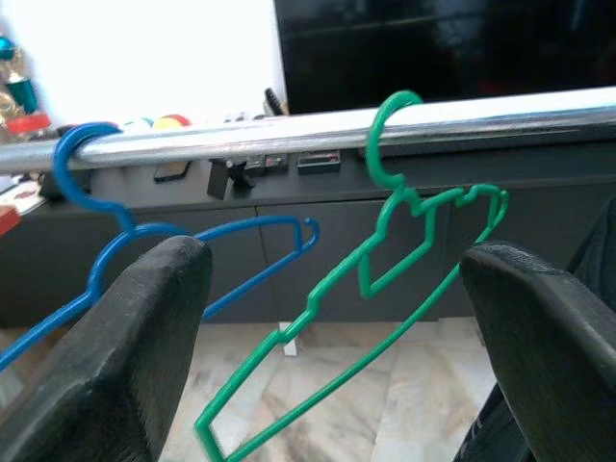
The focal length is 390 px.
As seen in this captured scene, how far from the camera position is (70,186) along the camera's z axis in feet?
0.824

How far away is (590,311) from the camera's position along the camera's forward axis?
0.065 meters

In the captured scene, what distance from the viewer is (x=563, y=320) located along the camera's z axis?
66mm

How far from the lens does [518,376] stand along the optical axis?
0.079 meters

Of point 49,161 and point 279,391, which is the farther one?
point 279,391

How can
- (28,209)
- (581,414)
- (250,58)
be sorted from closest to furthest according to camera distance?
(581,414)
(28,209)
(250,58)

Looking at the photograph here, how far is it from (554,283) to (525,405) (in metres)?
0.025

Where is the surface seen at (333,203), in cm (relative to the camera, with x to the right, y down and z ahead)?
(4.1, -5.2, 78.1)

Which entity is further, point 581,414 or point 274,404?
point 274,404

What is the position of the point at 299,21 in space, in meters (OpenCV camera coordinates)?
(-0.027, -0.448, 0.846)

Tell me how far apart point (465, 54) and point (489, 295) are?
0.927 metres

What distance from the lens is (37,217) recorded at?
2.712ft

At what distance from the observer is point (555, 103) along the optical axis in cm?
19.4

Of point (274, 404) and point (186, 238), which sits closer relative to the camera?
point (186, 238)

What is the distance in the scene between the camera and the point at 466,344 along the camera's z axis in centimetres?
109.3

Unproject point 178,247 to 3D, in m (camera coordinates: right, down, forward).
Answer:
(-0.030, 0.004, 0.088)

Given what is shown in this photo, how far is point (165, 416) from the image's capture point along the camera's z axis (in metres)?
0.073

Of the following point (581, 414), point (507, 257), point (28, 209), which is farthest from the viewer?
point (28, 209)

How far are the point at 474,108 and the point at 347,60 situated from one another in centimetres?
75.4

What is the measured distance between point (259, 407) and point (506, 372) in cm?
102.1

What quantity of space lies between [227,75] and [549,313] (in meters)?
1.068

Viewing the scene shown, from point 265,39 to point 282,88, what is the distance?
0.120 meters

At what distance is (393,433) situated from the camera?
2.974 feet
